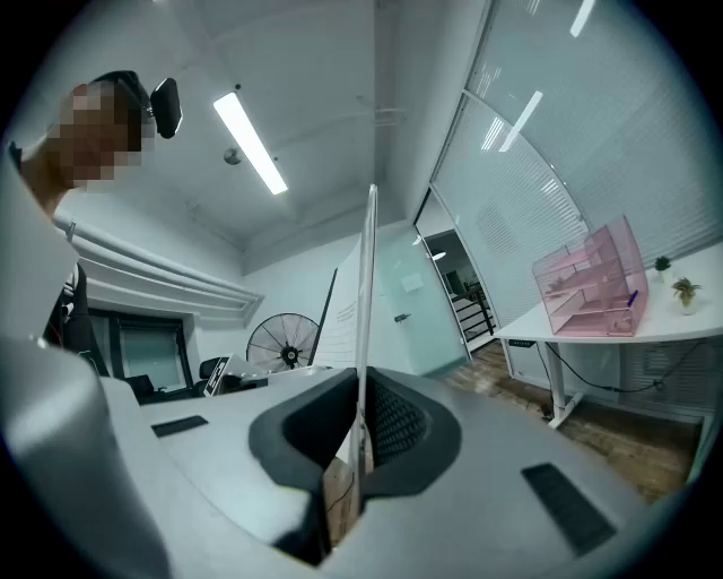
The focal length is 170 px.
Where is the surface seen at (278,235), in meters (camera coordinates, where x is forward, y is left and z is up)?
(2.850, 1.505, 0.904)

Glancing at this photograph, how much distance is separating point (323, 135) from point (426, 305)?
2722 millimetres

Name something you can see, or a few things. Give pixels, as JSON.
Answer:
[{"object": "notebook", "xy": [367, 295]}]

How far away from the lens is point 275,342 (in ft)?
4.527

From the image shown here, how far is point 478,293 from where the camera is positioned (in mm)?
2586

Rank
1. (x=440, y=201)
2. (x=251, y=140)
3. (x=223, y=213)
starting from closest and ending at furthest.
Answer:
(x=251, y=140), (x=440, y=201), (x=223, y=213)

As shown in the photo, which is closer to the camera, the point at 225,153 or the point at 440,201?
the point at 225,153

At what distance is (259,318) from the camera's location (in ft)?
8.244

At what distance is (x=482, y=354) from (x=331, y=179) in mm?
3641

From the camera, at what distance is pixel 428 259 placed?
252.2 centimetres

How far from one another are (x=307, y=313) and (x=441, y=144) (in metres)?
2.663

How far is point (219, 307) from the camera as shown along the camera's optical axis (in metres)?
2.034

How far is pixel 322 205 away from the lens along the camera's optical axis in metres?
2.938

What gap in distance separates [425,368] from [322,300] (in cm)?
177.0

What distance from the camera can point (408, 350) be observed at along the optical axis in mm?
2233

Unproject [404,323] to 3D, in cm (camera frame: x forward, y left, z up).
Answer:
(231.8, -60.7, -53.7)

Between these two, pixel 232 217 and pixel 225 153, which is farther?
pixel 232 217

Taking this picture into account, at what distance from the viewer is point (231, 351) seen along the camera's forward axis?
6.901ft
